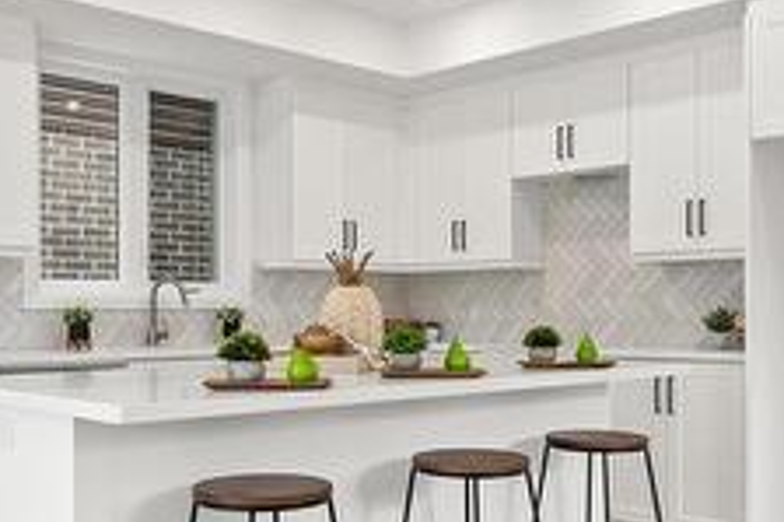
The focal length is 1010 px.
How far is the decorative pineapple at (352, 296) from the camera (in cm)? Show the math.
Opposite edges: (358, 253), (358, 351)
Real span ≈ 29.3 cm
Span in the image = 351 - 253 = 98 px
Distance from the camera = focal length * real span / span in the image = 1010 * 29.3 / 98 = 302.0 cm
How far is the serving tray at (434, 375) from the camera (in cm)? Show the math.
Opposite edges: (380, 373), (488, 373)
Real span ≈ 31.2 cm
Span in the image = 488 - 380 = 108 px
Distance from the camera = focal length * real span / span in the image = 1010 * 31.2 / 108 = 291.8 cm
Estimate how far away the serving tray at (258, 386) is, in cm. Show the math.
Opposite edges: (201, 385), (330, 386)
Real span ≈ 31.5 cm
Span in the image = sqrt((330 - 201)^2 + (386 - 385)^2) = 129 px
Distance from the camera = focal length * real span / span in the image = 1010 * 31.5 / 129 = 246.6 cm
